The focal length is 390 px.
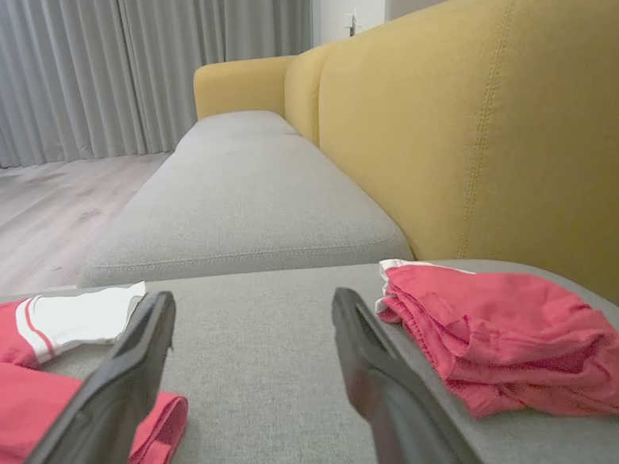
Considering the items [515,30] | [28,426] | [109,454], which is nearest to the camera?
[109,454]

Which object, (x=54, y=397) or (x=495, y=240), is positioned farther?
(x=495, y=240)

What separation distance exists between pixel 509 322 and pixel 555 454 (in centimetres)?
8.5

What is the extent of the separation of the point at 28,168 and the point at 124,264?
3.668m

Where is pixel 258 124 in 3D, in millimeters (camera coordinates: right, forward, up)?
(-255, 1956, 526)

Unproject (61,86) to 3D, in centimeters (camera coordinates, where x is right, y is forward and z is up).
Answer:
(-220.0, 329.7, 131.0)

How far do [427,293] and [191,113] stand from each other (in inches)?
143.11

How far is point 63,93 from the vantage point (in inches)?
130.26

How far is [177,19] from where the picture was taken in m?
3.289

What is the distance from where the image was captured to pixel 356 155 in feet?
3.417

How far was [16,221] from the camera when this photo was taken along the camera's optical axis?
1.858 metres

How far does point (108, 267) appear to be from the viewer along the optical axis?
569 millimetres

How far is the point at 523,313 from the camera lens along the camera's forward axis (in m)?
0.297

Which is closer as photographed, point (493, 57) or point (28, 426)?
point (28, 426)

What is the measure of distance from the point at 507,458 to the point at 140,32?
3.873m

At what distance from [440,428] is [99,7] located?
4.032 meters

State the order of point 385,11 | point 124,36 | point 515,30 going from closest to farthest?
point 515,30, point 385,11, point 124,36

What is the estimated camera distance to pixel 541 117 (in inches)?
20.85

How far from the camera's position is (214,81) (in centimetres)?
268.0

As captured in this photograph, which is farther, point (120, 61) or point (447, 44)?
point (120, 61)

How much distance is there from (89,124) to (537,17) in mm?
3795

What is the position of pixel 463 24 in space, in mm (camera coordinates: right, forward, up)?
(202, 580, 276)

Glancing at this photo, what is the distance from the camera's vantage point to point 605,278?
638 millimetres
